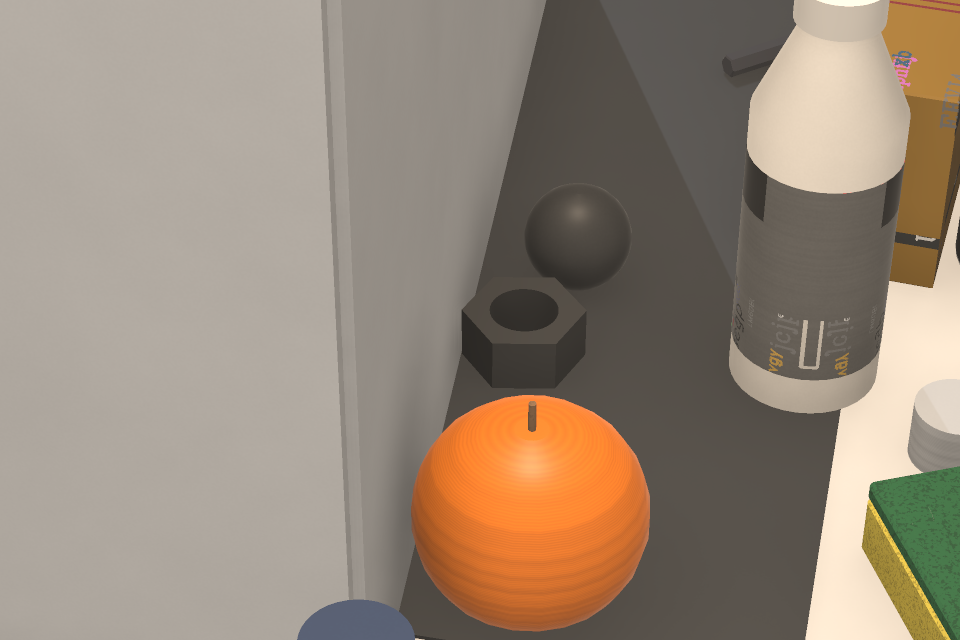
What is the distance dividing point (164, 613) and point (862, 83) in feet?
0.907

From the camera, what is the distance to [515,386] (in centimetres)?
85.1

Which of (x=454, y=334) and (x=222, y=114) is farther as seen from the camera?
(x=454, y=334)

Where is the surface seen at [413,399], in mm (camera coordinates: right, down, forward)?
(-21, 25, 754)

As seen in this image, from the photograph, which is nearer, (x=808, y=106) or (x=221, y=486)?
(x=221, y=486)

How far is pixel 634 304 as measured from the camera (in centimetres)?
89.0

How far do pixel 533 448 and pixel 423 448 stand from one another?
0.074m

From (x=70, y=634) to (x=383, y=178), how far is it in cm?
17.1

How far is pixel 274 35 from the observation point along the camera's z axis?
0.571 metres

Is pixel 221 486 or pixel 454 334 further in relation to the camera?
pixel 454 334

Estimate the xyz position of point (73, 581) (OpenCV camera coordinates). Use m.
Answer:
(-0.118, 0.076, 0.696)

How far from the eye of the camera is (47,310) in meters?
0.634

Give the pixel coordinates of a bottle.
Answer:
[819,211]

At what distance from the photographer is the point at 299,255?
611 mm

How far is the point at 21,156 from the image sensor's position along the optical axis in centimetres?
60.4

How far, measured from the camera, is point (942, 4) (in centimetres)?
89.8

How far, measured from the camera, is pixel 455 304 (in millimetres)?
838

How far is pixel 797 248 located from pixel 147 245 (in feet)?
0.868
